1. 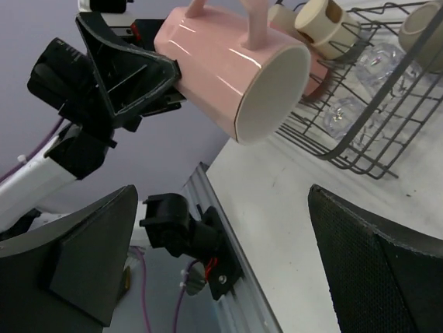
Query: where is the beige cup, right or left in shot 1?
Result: Right
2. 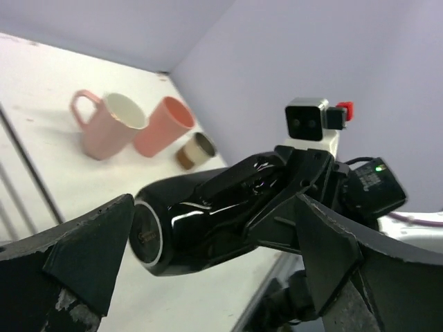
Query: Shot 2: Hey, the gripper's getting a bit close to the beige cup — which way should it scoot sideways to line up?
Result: Left
